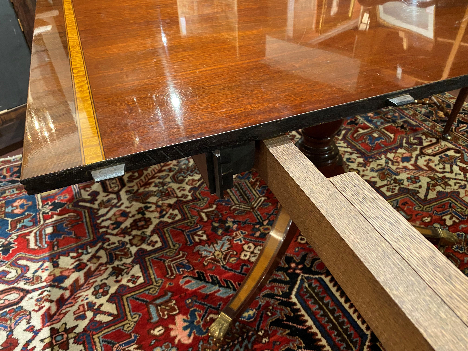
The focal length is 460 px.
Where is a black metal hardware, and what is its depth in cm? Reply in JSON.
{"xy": [224, 166], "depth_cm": 79.7}
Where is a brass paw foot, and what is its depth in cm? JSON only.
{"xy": [220, 326], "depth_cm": 107.5}
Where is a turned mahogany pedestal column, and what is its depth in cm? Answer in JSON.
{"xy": [322, 147], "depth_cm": 120.9}
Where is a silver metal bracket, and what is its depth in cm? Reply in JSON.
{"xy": [108, 172], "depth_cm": 69.8}
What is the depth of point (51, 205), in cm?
149.0
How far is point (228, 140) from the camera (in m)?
0.748
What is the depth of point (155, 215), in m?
1.428
